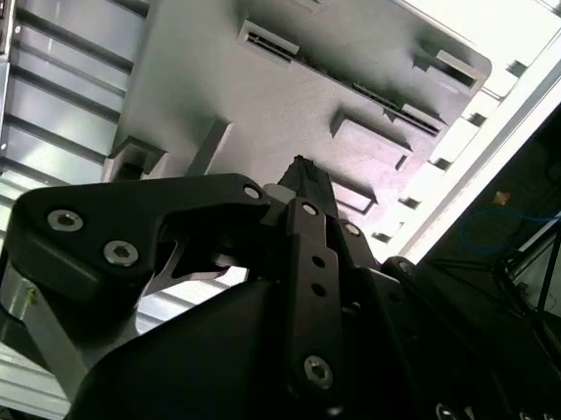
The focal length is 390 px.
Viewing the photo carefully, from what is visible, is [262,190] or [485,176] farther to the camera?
[485,176]

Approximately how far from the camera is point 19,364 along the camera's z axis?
44.6 cm

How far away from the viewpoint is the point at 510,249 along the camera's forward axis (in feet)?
4.08

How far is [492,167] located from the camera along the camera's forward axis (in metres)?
0.29

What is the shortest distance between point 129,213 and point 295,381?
0.05m

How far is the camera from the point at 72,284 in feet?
0.23

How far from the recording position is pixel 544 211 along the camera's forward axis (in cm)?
120.6

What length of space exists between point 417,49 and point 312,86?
2.78 inches

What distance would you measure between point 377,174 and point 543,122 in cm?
12.2

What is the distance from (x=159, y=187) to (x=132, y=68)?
204mm

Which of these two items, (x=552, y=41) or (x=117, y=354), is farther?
(x=552, y=41)

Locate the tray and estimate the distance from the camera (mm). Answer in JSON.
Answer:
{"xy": [259, 93], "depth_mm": 266}

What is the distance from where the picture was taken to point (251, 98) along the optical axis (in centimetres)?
26.9

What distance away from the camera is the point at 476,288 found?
50.38 inches

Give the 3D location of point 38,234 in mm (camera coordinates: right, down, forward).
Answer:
(-44, 4, 70)

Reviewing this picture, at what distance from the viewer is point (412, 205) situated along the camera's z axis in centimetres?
32.0

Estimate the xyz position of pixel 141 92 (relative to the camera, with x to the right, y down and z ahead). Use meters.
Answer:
(-0.098, -0.083, 0.270)

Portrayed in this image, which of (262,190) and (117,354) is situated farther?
(262,190)
